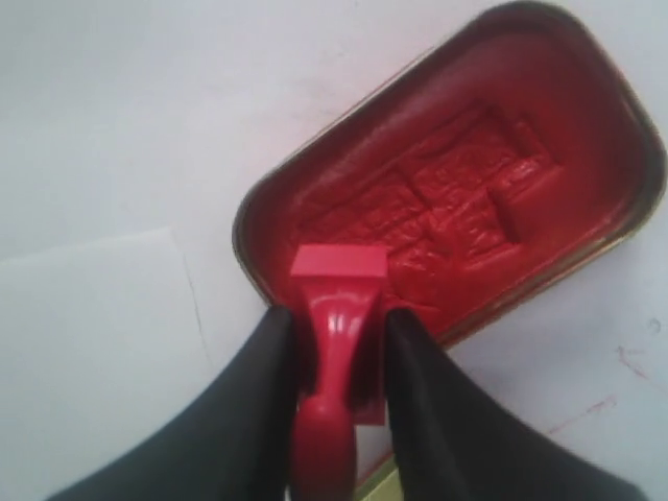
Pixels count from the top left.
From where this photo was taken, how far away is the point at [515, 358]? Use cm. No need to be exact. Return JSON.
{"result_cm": 19}

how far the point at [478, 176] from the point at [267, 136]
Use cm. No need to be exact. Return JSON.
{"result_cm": 7}

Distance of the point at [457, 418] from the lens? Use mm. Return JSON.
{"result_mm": 74}

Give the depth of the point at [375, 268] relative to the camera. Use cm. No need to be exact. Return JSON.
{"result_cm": 11}

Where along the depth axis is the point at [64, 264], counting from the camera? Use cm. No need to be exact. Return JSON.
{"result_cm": 20}

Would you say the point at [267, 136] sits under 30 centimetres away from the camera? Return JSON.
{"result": true}

